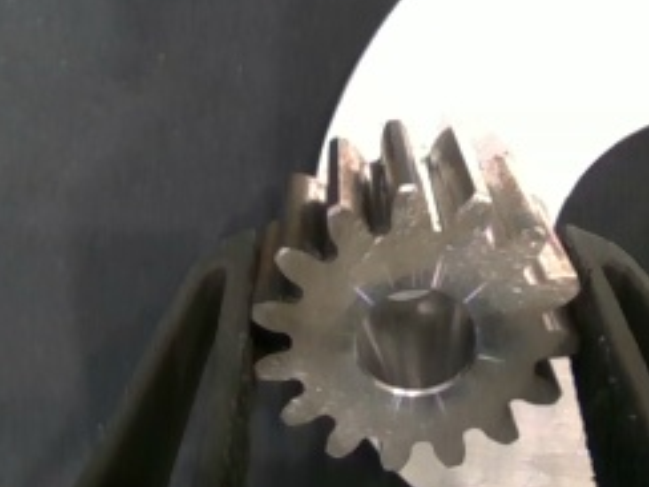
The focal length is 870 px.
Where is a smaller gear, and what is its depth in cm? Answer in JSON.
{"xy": [429, 283], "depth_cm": 10.6}
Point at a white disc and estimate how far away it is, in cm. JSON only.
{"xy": [594, 22], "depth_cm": 14.4}
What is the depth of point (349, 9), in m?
0.151
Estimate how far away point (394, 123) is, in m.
0.129
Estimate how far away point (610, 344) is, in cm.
9.6
